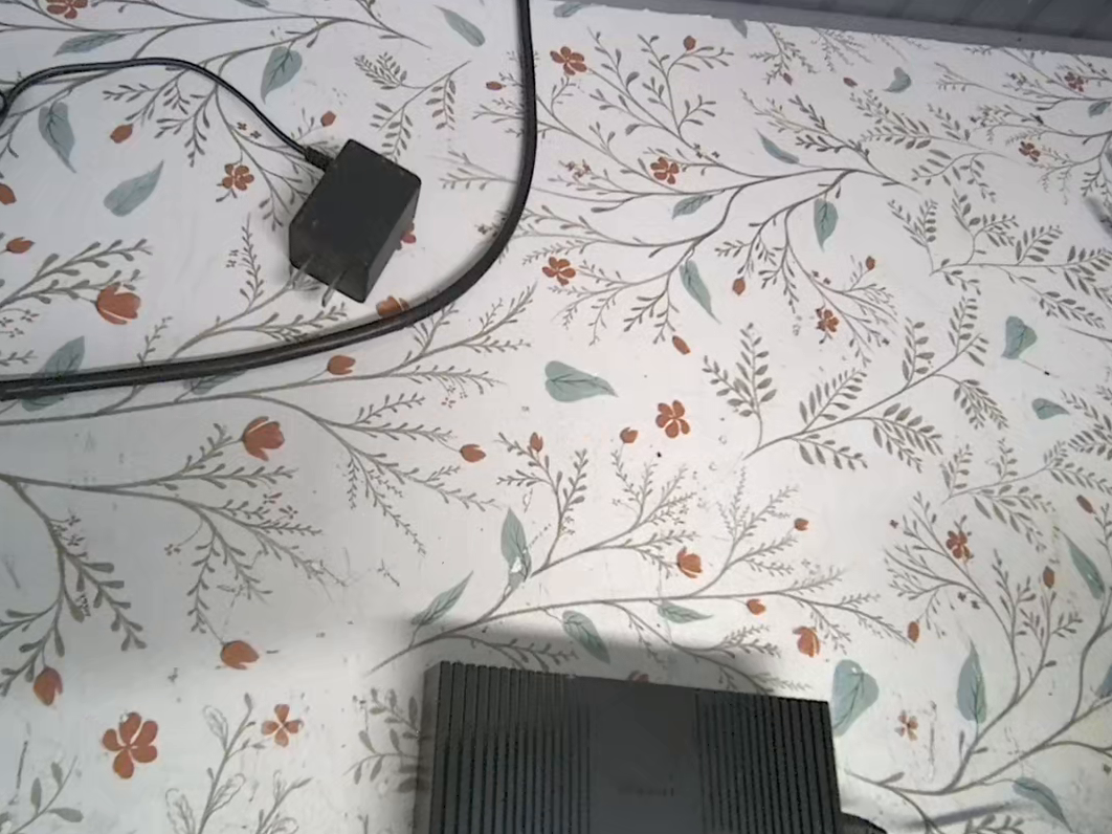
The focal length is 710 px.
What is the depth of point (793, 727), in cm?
24.4
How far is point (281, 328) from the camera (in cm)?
28.1
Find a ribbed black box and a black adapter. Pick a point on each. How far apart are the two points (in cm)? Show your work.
Ribbed black box: pixel (582, 781), depth ≈ 22.3 cm
Black adapter: pixel (352, 222), depth ≈ 27.5 cm
Difference across the image ≈ 19.9 cm
Depth difference = 27.5 - 22.3 = 5.2 cm
Distance = √(difference across the image² + depth difference²) = √(19.9² + 5.2²) = 20.6 cm
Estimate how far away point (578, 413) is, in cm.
29.8
